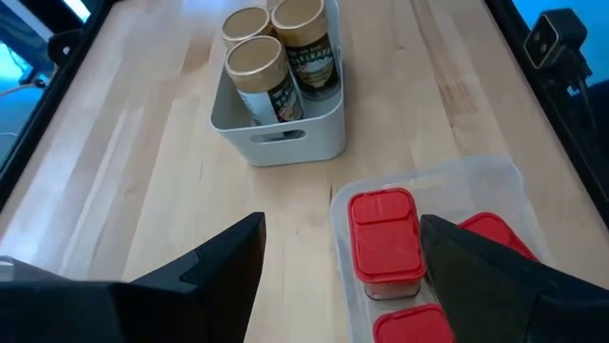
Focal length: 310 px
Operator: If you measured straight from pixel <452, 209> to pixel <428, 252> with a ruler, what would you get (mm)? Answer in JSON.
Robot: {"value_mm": 223}
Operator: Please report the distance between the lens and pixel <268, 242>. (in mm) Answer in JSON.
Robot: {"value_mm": 324}
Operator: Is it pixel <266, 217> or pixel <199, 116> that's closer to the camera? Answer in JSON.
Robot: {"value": "pixel <266, 217>"}
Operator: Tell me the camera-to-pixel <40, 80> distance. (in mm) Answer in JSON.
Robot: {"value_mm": 2460}
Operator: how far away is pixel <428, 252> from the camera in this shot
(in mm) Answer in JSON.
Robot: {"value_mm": 98}
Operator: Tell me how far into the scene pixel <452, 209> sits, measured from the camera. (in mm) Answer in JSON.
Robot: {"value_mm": 296}
